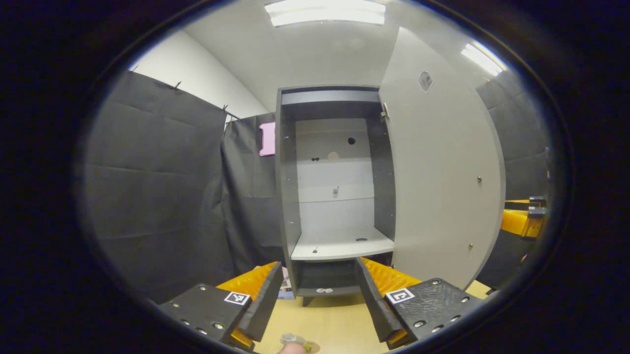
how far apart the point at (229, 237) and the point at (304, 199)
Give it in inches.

28.0

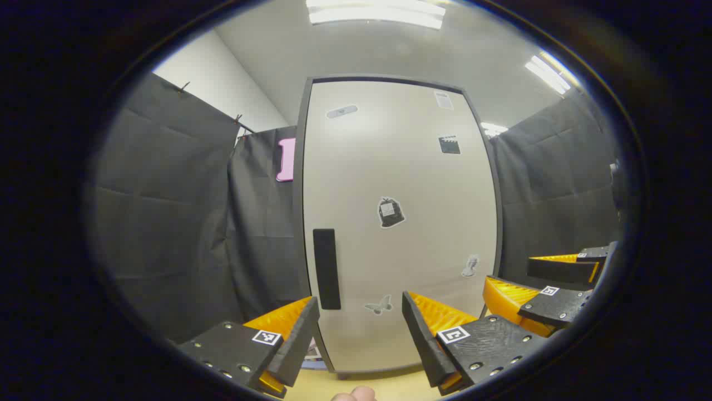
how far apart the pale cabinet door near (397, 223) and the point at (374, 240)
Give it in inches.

2.0

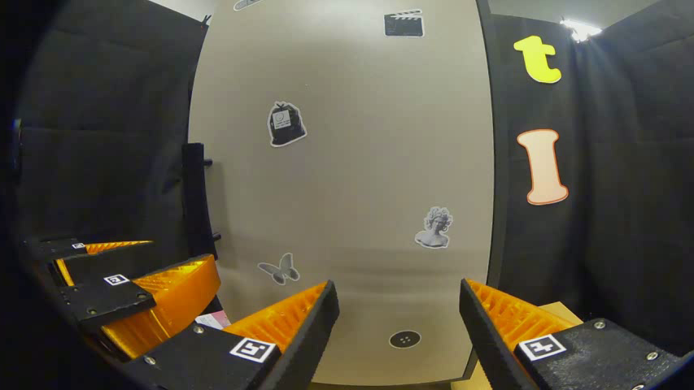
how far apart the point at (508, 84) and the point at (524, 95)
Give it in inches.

3.1

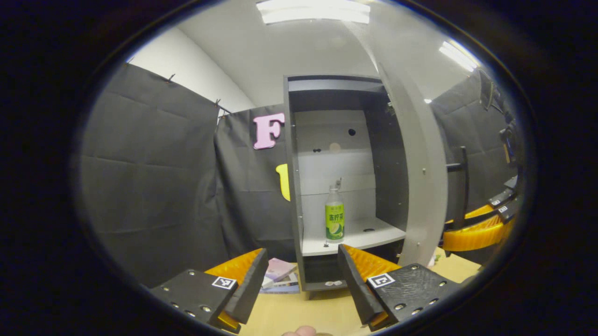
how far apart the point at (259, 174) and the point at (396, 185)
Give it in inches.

37.3

